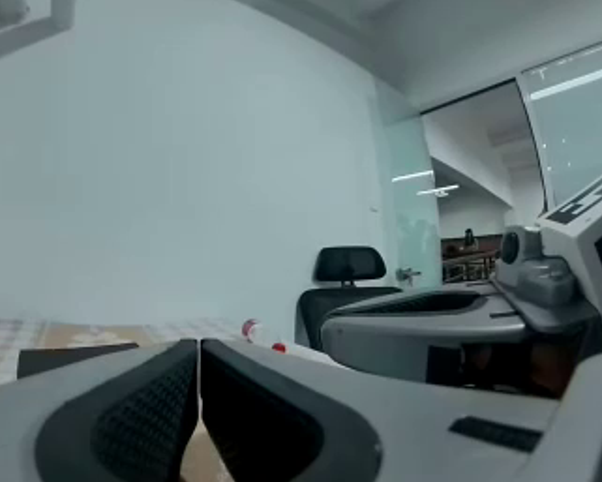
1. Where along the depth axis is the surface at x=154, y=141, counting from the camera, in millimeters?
Around 903 millimeters.
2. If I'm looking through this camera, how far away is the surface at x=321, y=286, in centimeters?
Roughly 151.5 centimeters from the viewpoint.
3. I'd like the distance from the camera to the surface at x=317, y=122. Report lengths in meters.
1.577 meters.
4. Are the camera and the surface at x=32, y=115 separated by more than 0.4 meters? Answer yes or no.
Yes
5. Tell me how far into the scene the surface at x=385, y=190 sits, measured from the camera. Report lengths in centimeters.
About 202.7 centimeters from the camera.
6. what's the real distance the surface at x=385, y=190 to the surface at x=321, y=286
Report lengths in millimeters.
Roughly 903 millimeters.
